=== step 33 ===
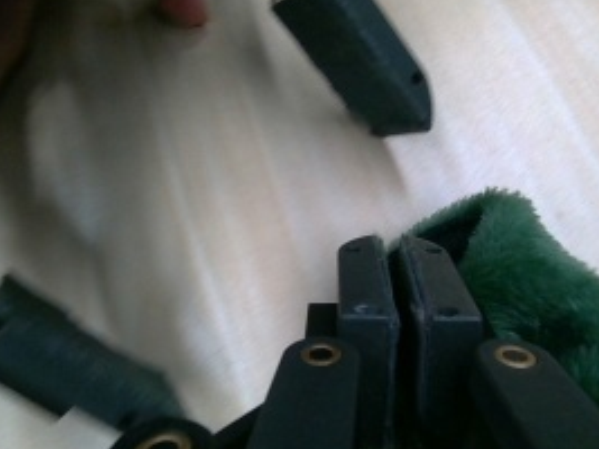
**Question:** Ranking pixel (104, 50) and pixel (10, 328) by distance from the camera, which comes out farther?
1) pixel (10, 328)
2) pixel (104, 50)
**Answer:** 2

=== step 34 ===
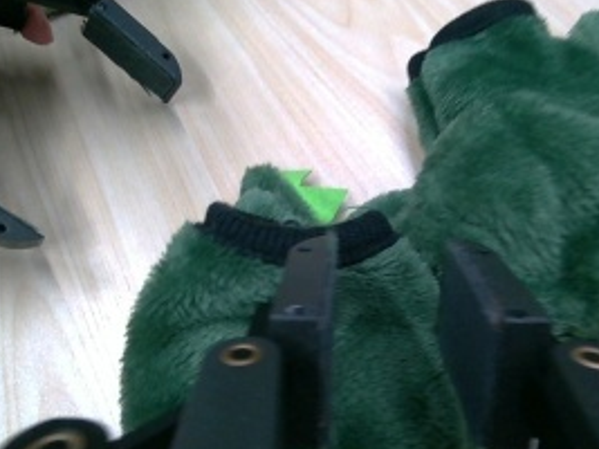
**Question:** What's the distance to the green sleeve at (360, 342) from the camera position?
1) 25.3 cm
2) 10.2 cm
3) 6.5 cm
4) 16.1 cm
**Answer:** 2

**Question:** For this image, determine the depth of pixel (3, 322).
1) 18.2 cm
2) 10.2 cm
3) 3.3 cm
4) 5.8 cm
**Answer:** 1

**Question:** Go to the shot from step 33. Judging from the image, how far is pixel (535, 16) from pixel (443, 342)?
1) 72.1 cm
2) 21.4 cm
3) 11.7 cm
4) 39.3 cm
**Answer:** 3

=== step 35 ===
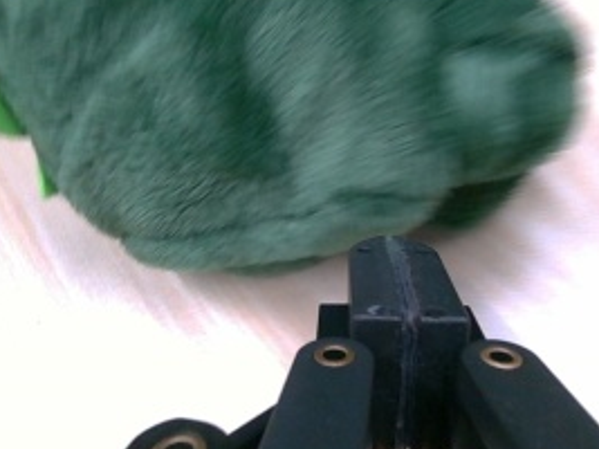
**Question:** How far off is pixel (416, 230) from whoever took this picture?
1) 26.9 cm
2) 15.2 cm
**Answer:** 2

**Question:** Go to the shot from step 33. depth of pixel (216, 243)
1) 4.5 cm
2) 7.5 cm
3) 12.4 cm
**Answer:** 3

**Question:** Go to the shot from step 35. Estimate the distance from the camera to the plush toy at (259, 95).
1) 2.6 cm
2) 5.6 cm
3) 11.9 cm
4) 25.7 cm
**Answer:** 3

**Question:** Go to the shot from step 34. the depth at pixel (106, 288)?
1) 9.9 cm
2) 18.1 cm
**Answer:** 2

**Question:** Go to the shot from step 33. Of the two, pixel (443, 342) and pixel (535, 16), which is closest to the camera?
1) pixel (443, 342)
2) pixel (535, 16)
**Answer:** 1

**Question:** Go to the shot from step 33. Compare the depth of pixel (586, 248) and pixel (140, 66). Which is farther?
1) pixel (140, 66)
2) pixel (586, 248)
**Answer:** 1

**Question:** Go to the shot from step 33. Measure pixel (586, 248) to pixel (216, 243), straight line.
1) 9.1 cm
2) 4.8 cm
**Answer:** 1

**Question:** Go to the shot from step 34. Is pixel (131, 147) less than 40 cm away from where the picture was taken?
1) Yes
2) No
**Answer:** 1

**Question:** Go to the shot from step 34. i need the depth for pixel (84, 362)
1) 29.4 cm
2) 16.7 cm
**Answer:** 2

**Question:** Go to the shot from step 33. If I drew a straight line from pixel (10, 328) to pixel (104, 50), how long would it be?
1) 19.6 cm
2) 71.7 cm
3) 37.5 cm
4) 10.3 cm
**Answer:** 4

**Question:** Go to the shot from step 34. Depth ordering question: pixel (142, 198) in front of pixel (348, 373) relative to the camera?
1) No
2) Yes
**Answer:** 1

